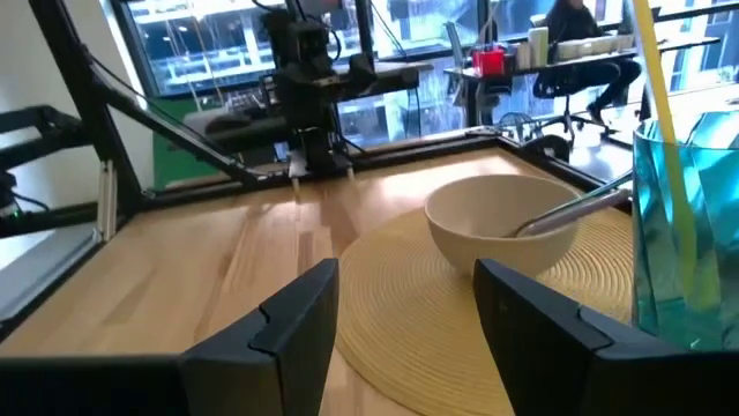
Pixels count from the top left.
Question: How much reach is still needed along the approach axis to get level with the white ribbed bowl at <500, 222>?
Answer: about 299 mm

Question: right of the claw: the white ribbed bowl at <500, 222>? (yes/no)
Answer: yes

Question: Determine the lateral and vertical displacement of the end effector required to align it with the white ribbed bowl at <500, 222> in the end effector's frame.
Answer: 132 mm to the right, then 109 mm down

